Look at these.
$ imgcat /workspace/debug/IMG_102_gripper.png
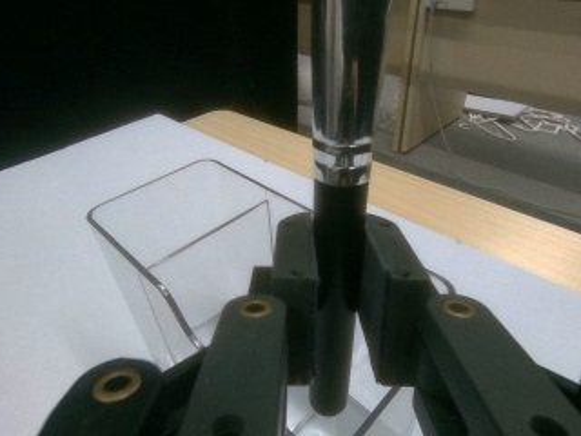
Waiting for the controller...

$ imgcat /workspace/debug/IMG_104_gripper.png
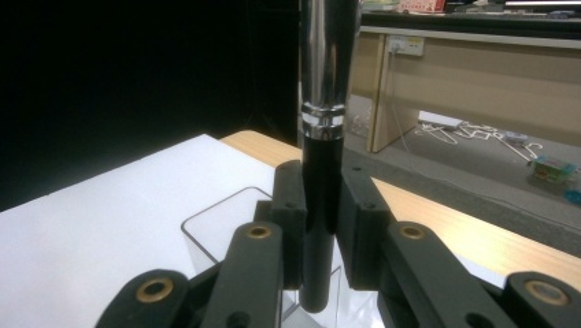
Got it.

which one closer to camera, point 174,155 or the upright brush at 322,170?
upright brush at 322,170
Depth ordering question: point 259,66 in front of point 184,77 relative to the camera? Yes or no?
no
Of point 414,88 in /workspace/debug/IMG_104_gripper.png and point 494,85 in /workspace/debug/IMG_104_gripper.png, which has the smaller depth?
point 494,85 in /workspace/debug/IMG_104_gripper.png
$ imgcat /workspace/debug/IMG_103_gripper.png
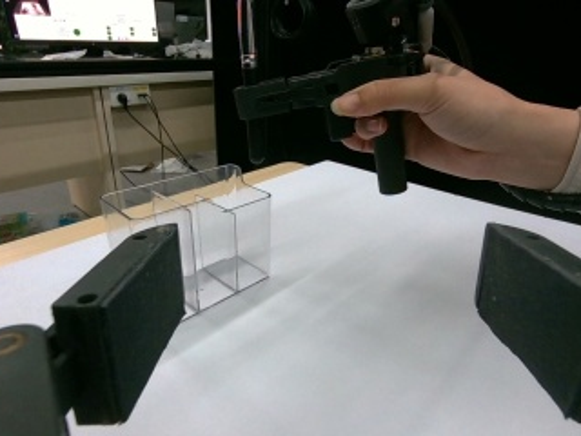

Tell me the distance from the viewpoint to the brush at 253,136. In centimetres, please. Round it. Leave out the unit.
31
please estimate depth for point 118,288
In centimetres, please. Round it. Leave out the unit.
7
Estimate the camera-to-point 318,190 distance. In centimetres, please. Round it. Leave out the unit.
62
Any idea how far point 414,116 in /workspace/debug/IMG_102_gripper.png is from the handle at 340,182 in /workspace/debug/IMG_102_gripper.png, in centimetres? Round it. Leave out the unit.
175
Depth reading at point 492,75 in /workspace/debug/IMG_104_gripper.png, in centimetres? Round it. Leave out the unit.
125
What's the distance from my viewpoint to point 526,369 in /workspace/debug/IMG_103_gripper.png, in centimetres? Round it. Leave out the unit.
29
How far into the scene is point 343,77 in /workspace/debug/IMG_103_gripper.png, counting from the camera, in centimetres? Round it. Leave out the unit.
27
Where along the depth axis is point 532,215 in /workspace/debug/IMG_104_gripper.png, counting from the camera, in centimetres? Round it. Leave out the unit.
134
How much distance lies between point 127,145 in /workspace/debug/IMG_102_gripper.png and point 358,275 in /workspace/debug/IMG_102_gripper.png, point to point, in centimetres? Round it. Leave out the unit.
41
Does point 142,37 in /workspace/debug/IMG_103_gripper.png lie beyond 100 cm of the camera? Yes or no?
yes
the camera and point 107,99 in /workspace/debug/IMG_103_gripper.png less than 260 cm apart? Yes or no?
yes
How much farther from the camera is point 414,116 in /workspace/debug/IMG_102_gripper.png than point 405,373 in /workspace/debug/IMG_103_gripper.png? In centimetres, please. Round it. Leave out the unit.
140
